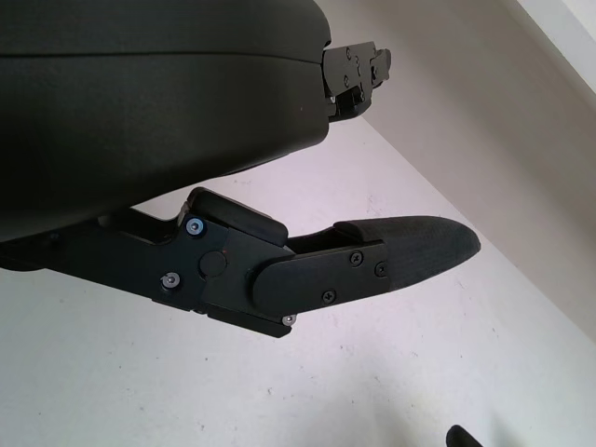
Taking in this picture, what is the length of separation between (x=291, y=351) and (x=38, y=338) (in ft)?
0.412

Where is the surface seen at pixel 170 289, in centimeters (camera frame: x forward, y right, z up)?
(7.7, -2.7, -1.5)

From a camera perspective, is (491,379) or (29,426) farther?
(491,379)

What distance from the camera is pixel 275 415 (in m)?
0.191

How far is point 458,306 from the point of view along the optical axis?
340mm

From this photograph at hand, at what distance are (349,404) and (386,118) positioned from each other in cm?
41.9

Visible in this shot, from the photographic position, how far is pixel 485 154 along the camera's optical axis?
0.519 metres

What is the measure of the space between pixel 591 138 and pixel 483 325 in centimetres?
31.1

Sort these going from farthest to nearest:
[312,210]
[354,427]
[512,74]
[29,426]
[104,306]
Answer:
[512,74], [312,210], [354,427], [104,306], [29,426]

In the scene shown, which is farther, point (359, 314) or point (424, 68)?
point (424, 68)

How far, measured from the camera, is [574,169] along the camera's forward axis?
0.493 m

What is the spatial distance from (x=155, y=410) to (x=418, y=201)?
34.0 cm

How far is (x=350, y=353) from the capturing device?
240 millimetres

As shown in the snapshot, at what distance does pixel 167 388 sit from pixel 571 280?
0.632 m

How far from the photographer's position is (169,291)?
0.252 feet

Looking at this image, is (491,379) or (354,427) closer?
(354,427)

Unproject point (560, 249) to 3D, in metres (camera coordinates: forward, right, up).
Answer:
(0.555, 0.403, -0.044)

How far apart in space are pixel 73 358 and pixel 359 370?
0.542 ft

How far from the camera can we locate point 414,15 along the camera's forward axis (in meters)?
0.462

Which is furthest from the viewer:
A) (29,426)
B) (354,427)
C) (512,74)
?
(512,74)

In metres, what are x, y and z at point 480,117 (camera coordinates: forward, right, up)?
(0.498, 0.252, 0.141)

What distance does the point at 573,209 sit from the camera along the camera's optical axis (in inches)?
20.50

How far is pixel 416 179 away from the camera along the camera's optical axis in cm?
43.8
